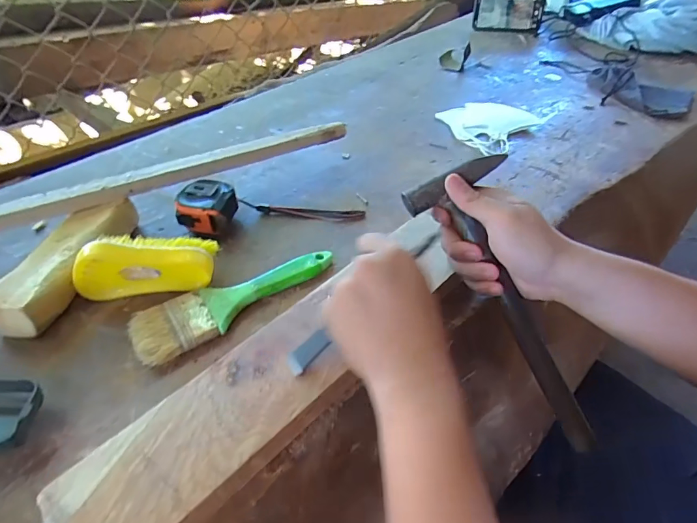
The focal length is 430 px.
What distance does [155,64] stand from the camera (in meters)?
1.429

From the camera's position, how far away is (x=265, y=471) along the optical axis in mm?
299

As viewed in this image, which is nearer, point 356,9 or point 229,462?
point 229,462

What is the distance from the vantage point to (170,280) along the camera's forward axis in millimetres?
415

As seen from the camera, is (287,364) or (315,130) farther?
(315,130)

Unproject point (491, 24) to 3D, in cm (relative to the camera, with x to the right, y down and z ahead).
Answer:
(33.3, -55.3, 100.9)

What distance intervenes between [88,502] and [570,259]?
37.5 centimetres

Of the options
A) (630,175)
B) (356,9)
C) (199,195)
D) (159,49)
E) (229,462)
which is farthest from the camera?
(356,9)

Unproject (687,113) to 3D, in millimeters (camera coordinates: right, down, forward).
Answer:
(518, -227, 661)

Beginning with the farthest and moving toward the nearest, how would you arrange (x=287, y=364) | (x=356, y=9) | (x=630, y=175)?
(x=356, y=9)
(x=630, y=175)
(x=287, y=364)

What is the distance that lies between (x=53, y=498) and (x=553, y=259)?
1.251 ft

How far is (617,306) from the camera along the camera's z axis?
33.8 cm

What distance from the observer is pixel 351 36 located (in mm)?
2073

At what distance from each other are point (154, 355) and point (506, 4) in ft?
3.476

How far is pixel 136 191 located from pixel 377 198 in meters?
0.273

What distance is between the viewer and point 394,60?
0.882 metres

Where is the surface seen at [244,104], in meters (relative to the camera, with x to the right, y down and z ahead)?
(-0.171, -0.258, 0.709)

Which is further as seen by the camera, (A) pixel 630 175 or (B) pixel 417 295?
(A) pixel 630 175

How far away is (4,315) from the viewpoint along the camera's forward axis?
364 mm

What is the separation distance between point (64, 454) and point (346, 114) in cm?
57.7

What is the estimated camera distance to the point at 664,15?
2.743 feet

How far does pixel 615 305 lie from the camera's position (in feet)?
1.111

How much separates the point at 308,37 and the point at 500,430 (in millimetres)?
1804
